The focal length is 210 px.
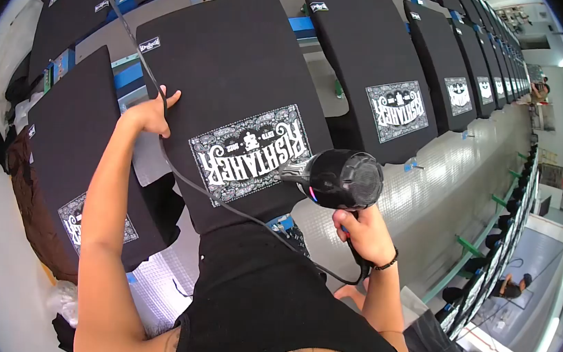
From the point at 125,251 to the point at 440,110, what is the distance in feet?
3.977

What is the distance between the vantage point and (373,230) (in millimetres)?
275

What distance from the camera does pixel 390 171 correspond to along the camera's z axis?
5.390ft

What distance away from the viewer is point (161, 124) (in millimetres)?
349

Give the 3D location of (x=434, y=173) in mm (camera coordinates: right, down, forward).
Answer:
(1614, -50, 1809)

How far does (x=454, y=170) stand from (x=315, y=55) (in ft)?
6.918

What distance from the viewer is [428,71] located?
0.620 m

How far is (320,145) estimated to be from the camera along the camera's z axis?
54.3cm

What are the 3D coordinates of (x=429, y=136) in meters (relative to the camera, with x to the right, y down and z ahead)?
(0.568, -0.158, 0.662)

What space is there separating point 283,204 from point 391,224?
158.5cm

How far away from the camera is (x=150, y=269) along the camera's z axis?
120.9 cm

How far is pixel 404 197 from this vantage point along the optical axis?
1.729 meters

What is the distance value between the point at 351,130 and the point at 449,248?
284.5cm

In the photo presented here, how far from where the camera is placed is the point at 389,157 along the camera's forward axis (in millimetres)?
627

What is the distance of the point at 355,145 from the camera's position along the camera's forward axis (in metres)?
0.619

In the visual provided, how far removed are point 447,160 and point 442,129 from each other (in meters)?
1.696

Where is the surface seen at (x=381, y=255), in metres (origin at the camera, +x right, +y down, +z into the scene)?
(0.146, 0.113, 0.269)
